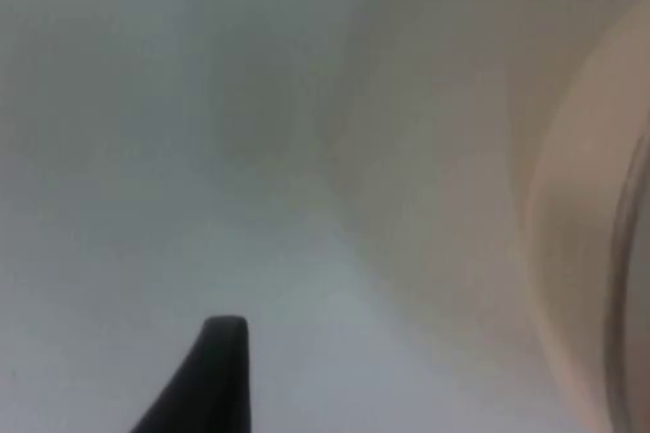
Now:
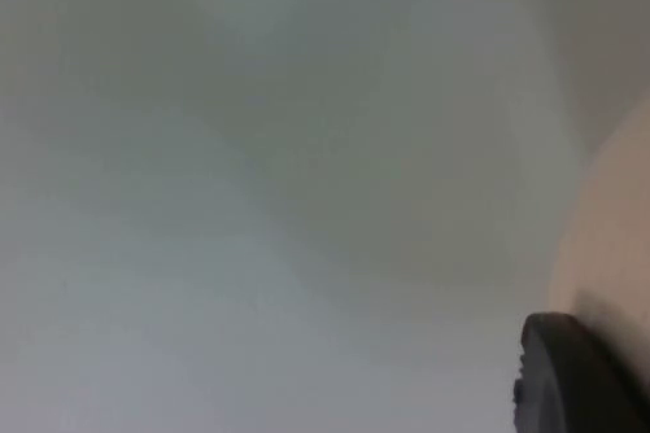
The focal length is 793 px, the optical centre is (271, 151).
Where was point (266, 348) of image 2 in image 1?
out of view
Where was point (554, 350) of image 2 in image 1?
on the gripper
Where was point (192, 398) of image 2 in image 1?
out of view
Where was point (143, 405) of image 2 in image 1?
out of view
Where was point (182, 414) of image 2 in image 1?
out of view
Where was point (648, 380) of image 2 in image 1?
on the gripper
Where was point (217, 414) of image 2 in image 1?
out of view
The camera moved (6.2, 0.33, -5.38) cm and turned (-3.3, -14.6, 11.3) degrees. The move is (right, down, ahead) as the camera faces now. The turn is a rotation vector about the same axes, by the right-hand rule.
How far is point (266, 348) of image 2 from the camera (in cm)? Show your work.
Same point in image 1: out of view, so can't triangulate
Depth ≈ 23.8 cm
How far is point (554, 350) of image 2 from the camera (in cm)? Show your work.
Same point in image 1: it moves with the camera, so can't triangulate
Depth ≈ 10.4 cm
